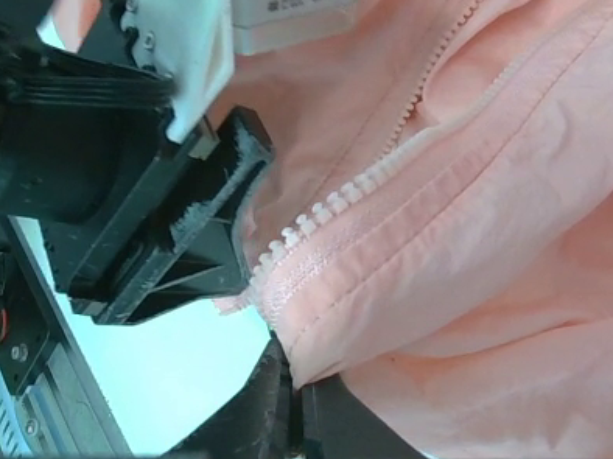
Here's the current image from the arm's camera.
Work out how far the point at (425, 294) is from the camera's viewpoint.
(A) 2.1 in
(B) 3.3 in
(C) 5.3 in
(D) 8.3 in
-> (C)
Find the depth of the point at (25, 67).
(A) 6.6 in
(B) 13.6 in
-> (A)
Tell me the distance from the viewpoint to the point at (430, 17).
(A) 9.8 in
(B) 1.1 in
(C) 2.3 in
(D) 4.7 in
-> (A)
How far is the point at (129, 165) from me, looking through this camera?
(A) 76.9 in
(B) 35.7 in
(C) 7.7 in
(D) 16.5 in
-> (C)
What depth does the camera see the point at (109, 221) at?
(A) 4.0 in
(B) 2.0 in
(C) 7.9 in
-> (C)
